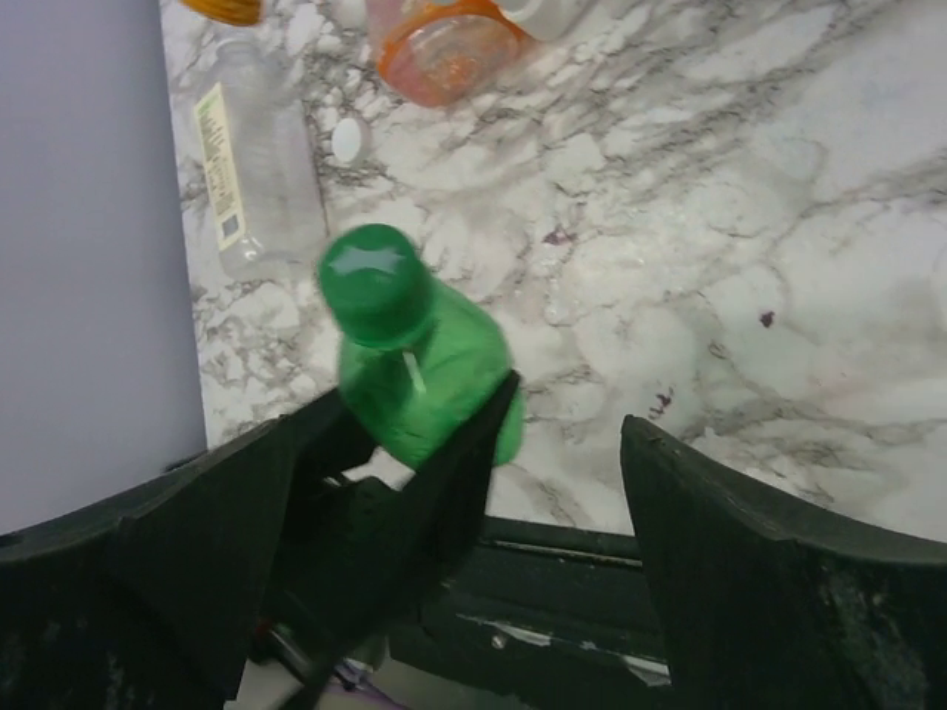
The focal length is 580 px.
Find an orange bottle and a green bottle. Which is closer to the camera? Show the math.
Orange bottle: pixel (438, 51), depth ≈ 39.2 cm
Green bottle: pixel (422, 354), depth ≈ 18.5 cm
Depths: 18.5 < 39.2
Closer to the camera: green bottle
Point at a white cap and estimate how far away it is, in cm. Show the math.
Position in the image: (349, 136)
Opposite edges: (350, 117), (350, 164)
Apparent size = 164 - 117 = 47 px
True size ≈ 4.1 cm
Distance from the camera = focal length · true size / apparent size = 580 · 4.1 / 47 = 50.6 cm
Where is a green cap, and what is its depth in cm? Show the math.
Position in the image: (376, 284)
Opposite edges: (350, 231), (406, 343)
Apparent size = √((406 - 350)² + (343 - 231)²) = 125 px
True size ≈ 3.6 cm
Distance from the camera = focal length · true size / apparent size = 580 · 3.6 / 125 = 16.7 cm
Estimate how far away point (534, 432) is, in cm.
43.5
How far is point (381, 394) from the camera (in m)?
0.196
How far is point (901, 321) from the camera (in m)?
0.295
